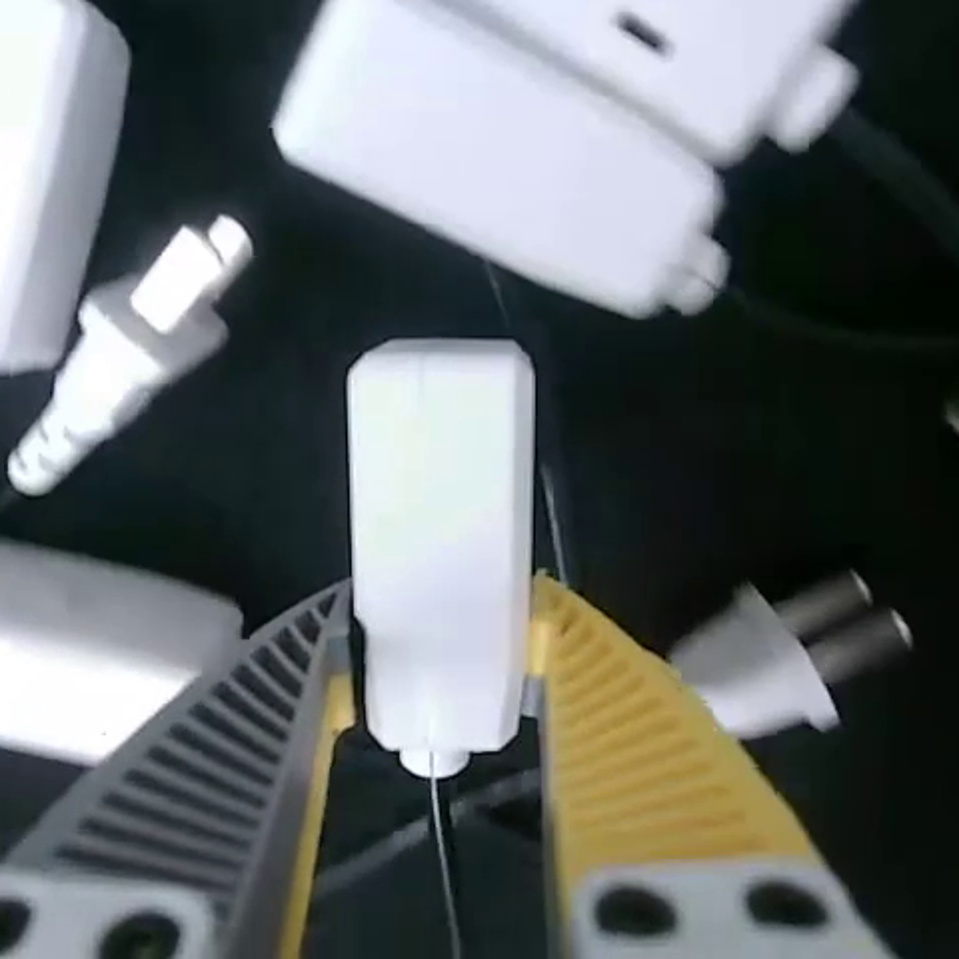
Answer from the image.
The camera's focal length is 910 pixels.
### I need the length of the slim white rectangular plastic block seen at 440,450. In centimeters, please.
Best guess, 5.9 centimeters.

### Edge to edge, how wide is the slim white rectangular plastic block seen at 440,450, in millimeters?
That'd be about 23 millimeters.

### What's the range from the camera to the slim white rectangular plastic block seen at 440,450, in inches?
Its depth is about 4.4 inches.

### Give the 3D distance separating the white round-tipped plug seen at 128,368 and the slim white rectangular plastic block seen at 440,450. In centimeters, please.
Roughly 4.5 centimeters in a straight line.

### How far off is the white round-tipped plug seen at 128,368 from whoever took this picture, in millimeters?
124 millimeters.

